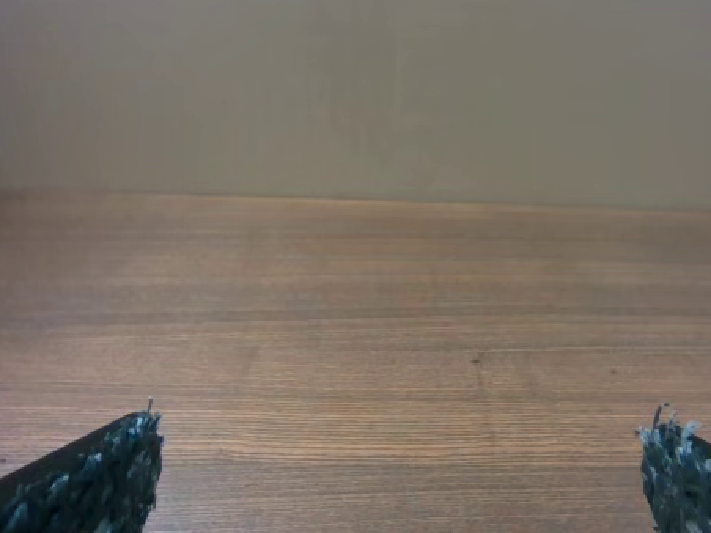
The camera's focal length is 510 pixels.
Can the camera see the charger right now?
No.

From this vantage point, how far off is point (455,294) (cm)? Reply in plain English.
Point (455,294) sits 44.9 centimetres from the camera.

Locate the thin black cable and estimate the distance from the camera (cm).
I can't spot any thin black cable.

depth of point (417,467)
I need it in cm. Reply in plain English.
The camera sees point (417,467) at a depth of 29.5 centimetres.

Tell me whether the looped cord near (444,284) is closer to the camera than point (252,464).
I don't see a looped cord.

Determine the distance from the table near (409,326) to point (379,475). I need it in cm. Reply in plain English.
Going straight from the table near (409,326) to point (379,475) covers 14.3 centimetres.

